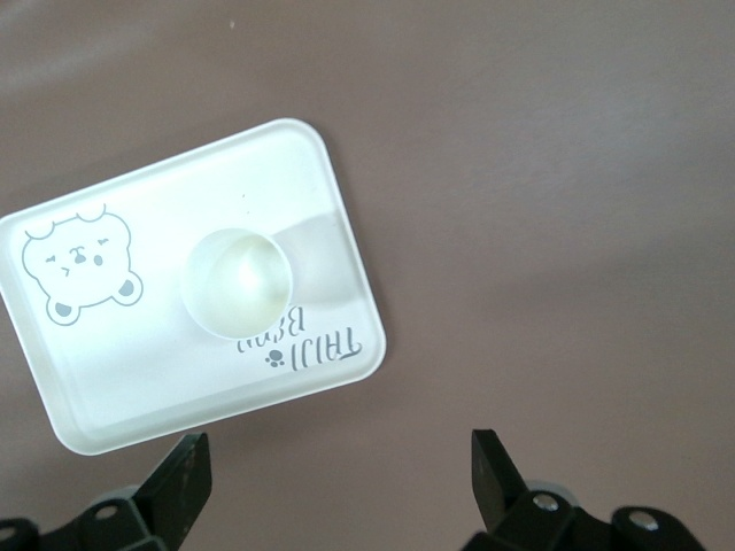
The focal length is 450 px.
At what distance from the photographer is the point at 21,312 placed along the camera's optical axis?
1.281 ft

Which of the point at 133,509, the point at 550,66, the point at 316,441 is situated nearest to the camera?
the point at 133,509

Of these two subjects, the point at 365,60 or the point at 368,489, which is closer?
the point at 365,60

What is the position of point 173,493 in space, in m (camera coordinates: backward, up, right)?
(-0.121, -0.059, -0.054)

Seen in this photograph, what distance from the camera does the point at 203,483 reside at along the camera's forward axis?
144 millimetres

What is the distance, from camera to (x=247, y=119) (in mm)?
364

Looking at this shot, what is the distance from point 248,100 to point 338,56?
0.266ft

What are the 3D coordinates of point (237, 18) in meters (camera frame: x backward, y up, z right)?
(-0.357, 0.210, -0.108)

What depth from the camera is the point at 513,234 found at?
0.36 m

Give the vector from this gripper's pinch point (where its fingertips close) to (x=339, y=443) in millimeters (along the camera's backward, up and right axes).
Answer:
(-221, -85, -16)

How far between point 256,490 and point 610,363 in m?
0.32

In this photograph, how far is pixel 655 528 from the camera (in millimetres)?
91

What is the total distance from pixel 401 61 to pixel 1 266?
38.6 centimetres

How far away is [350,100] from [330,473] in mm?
317

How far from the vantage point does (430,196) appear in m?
0.36

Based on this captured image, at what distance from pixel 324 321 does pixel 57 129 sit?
0.28 meters

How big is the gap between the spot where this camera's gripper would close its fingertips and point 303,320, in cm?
21.6

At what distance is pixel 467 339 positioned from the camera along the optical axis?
36.8cm

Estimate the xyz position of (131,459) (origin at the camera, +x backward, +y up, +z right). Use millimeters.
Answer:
(-398, -165, -216)

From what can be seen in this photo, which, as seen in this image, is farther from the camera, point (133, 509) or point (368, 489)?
point (368, 489)

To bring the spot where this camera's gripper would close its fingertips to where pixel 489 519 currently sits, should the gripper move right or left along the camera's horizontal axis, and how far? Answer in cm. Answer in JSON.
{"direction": "right", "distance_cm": 4.4}

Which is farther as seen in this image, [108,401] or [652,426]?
[108,401]

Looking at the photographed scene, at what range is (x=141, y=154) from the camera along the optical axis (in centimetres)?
37.3

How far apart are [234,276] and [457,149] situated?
21.1cm

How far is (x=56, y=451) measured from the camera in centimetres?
40.3

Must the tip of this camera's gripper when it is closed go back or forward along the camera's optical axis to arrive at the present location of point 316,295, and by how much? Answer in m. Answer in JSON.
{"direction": "forward", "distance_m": 0.207}

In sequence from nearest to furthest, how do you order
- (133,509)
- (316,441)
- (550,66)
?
(133,509), (550,66), (316,441)
